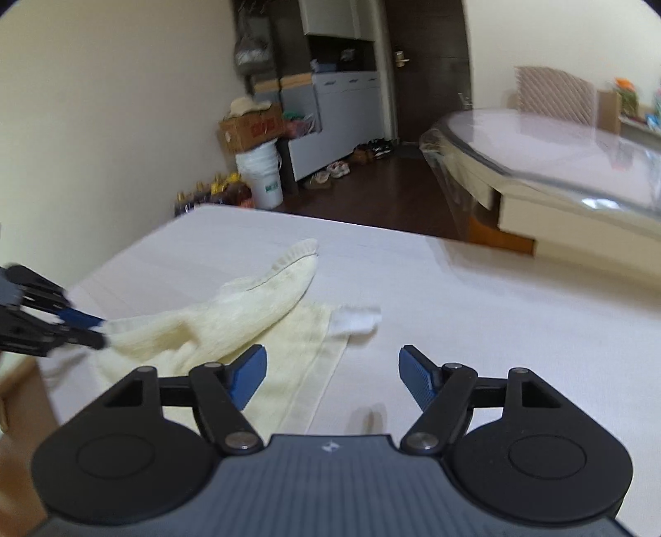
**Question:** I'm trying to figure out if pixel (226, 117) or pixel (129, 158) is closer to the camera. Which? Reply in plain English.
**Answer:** Between pixel (226, 117) and pixel (129, 158), the one more in the foreground is pixel (129, 158).

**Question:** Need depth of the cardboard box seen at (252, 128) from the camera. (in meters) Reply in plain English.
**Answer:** From the lens, the cardboard box seen at (252, 128) is about 1.81 meters away.

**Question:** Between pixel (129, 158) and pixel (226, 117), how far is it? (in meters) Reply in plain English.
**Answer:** In the real scene, pixel (226, 117) and pixel (129, 158) are separated by 0.75 meters, point to point.

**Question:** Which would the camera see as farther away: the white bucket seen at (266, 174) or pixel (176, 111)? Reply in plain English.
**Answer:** Looking at the white bucket seen at (266, 174) and pixel (176, 111), the one further back is the white bucket seen at (266, 174).

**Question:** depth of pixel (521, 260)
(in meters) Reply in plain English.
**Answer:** The camera is separated from pixel (521, 260) by 0.28 meters.

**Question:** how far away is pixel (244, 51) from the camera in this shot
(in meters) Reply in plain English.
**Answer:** The camera is separated from pixel (244, 51) by 1.71 meters.

